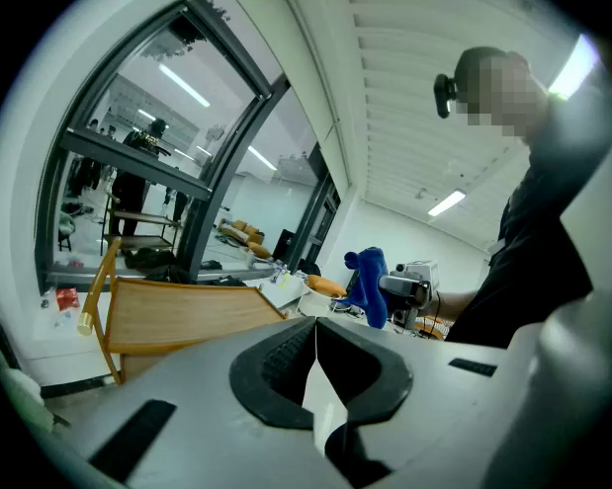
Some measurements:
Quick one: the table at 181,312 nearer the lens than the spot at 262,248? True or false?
True
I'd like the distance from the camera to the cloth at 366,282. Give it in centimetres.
Around 23.5cm
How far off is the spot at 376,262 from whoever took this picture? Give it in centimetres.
Around 23.6cm
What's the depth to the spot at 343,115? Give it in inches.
Around 57.6in
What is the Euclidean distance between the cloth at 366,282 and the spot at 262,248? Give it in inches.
Around 91.8in
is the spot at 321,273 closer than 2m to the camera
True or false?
False
